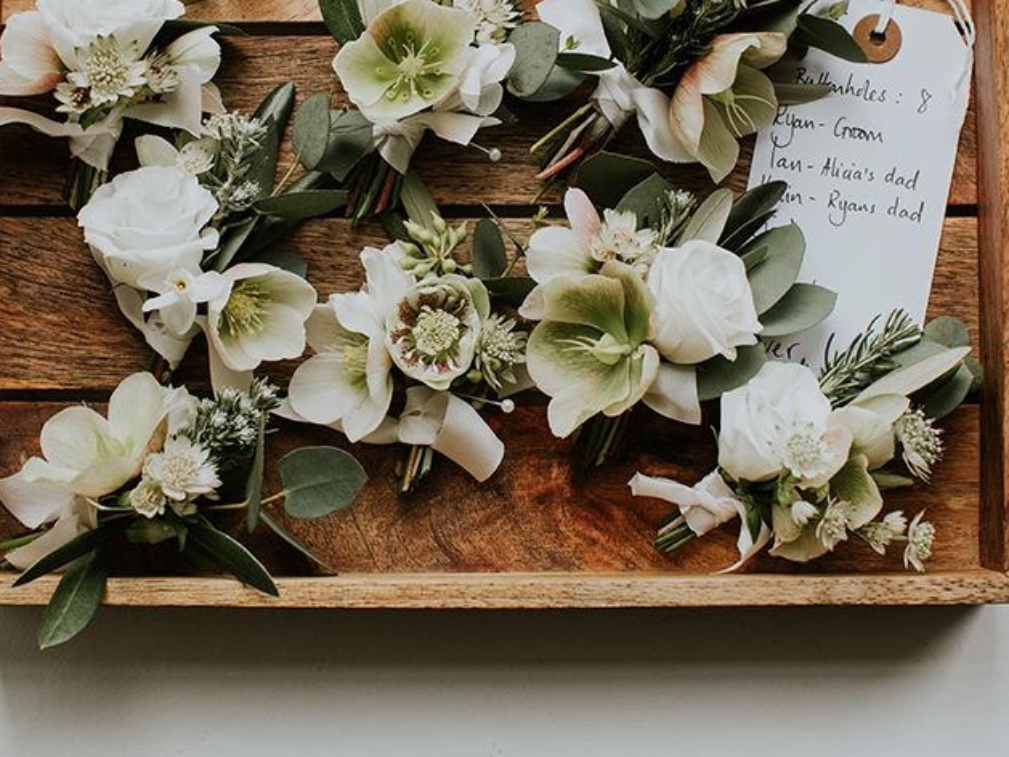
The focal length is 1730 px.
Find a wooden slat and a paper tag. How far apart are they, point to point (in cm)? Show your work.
Wooden slat: pixel (101, 345), depth ≈ 60.4 cm
Paper tag: pixel (871, 170), depth ≈ 60.2 cm
Difference across the image ≈ 27.5 cm
Depth difference = 60.4 − 60.2 = 0.2 cm
Total distance = √(difference across the image² + depth difference²) = √(27.5² + 0.2²) = 27.5 cm
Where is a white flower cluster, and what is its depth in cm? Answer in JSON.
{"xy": [812, 465], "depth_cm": 56.3}
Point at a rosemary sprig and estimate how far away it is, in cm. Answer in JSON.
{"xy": [867, 356], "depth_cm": 58.7}
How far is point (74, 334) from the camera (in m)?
0.605
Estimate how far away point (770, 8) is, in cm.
58.5
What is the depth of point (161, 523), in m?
0.576
